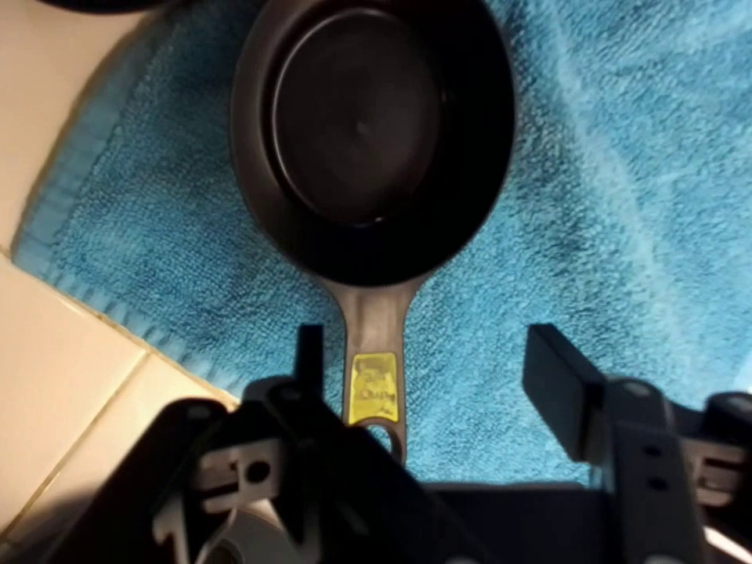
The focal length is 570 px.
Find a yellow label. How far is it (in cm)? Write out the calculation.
Location: (374, 388)
Endpoints: (369, 354), (372, 418)
Apparent size = √((372 - 369)² + (418 - 354)²) = 64 px
Real size ≈ 2.0 cm
Depth = focal length × real size / apparent size = 570 × 2.0 / 64 = 17.8 cm
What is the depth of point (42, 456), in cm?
23.7
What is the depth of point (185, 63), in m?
0.186
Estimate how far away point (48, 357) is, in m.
0.223
